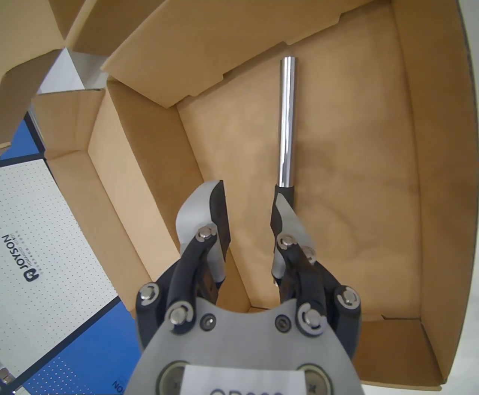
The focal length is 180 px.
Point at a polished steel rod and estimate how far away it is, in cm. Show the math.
Pixel: (288, 63)
Edge pixels: (285, 187), (288, 56)
Apparent size = √((288 - 285)² + (187 - 56)²) = 131 px
True size ≈ 10.5 cm
Distance = focal length · true size / apparent size = 180 · 10.5 / 131 = 14.4 cm
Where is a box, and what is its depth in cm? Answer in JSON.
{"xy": [386, 165], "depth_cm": 14.2}
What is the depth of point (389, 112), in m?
0.129
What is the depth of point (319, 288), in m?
0.069
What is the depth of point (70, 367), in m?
1.123
